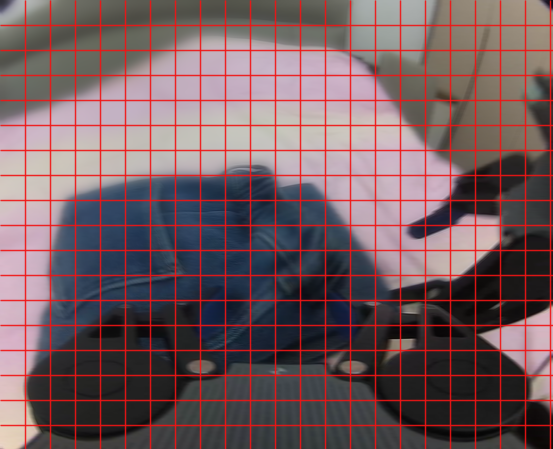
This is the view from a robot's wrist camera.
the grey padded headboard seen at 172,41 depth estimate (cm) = 71.2
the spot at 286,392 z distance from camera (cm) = 5.1
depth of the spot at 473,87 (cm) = 100.0
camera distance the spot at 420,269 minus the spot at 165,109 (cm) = -22.3
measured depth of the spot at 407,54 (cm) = 130.1
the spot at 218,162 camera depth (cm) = 38.2
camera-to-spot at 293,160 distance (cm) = 41.9
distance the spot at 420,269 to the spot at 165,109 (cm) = 59.2
